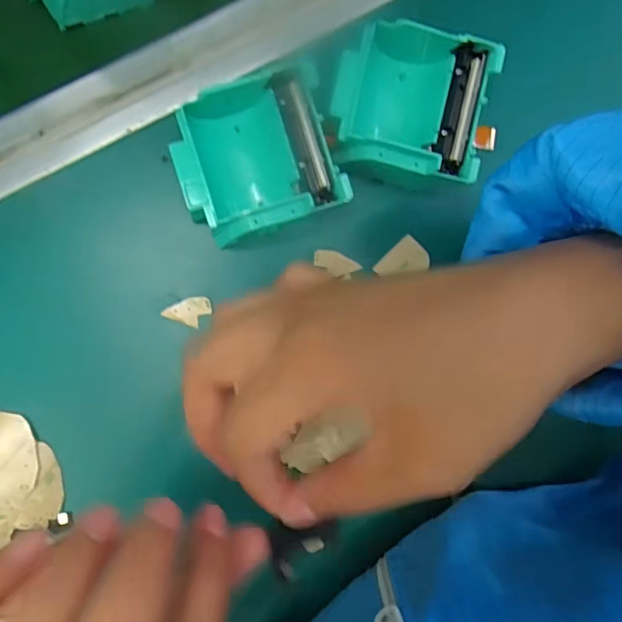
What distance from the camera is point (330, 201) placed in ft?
0.86

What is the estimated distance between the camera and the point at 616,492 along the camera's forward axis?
11.80 inches

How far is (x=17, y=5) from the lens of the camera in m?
0.29

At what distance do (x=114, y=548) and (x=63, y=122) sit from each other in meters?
0.23

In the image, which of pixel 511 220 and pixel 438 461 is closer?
pixel 438 461

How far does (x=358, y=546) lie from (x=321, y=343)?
0.19 m

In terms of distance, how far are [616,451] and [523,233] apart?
0.678ft

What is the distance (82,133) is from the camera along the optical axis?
28.5 centimetres

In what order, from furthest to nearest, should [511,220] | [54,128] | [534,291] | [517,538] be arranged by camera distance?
[54,128] > [517,538] > [511,220] > [534,291]

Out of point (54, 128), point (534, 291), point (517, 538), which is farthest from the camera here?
point (54, 128)

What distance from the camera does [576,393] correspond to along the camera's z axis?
17.7 cm

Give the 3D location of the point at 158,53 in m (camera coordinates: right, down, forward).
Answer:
(-0.085, -0.144, 0.290)

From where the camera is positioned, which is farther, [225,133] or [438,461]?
[225,133]

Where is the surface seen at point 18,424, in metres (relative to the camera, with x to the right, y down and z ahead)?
(-0.156, 0.061, 0.277)

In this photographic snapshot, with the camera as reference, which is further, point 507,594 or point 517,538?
point 517,538

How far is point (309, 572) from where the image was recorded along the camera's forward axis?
11.34 inches

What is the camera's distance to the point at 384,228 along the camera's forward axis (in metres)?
0.30

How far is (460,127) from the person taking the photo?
0.27 m

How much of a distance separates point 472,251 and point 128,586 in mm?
161

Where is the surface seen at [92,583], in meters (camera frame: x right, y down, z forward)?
(-0.054, 0.067, 0.128)

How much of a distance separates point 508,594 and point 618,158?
0.509 ft

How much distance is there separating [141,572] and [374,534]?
196 mm

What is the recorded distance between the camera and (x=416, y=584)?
8.41 inches
